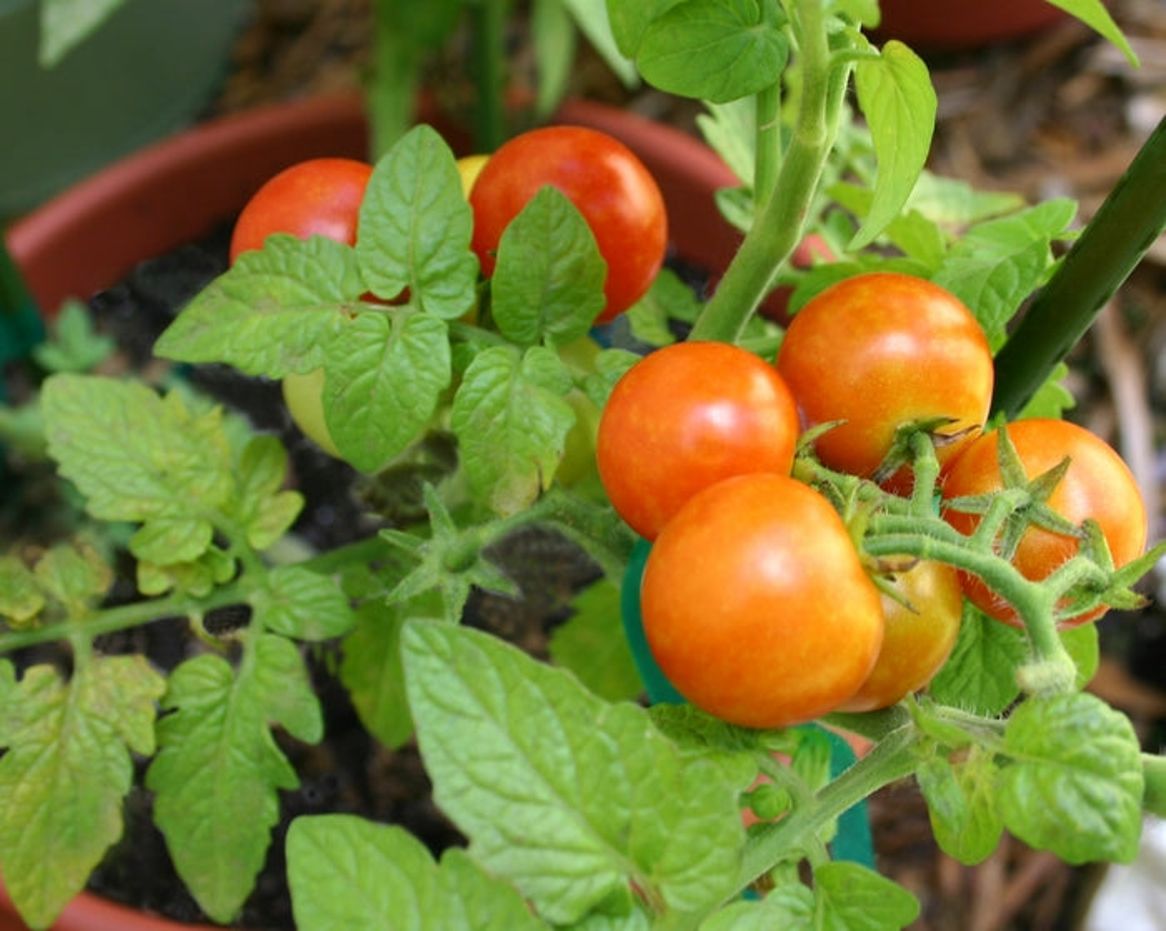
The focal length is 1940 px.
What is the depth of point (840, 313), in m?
0.278
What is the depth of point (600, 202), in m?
0.303
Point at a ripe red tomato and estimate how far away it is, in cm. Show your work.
Pixel: (760, 603)
Edges: (710, 490), (810, 720)
Size in the image = sqrt((810 - 710)**2 + (720 - 490)**2) = 251 px
Actual size ~ 3.2 cm
Distance = focal length * actual size / size in the image = 1940 * 3.2 / 251 = 24.7 cm
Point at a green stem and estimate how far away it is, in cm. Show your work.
Pixel: (828, 805)
Edges: (735, 890), (915, 736)
Size in the image = sqrt((915 - 735)**2 + (890 - 736)**2) = 237 px
Actual size ~ 3.2 cm
Distance = focal length * actual size / size in the image = 1940 * 3.2 / 237 = 26.2 cm
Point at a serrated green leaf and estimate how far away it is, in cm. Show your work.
Pixel: (895, 130)
Edges: (873, 240), (901, 44)
Size in the image = sqrt((901 - 873)**2 + (240 - 44)**2) = 198 px
Actual size ~ 2.6 cm
Distance = focal length * actual size / size in the image = 1940 * 2.6 / 198 = 25.5 cm
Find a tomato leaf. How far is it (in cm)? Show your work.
Pixel: (227, 768)
Edges: (200, 905), (267, 635)
Size in the image = sqrt((267 - 200)**2 + (905 - 635)**2) = 278 px
Actual size ~ 4.5 cm
Distance = focal length * actual size / size in the image = 1940 * 4.5 / 278 = 31.4 cm
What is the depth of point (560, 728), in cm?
24.3
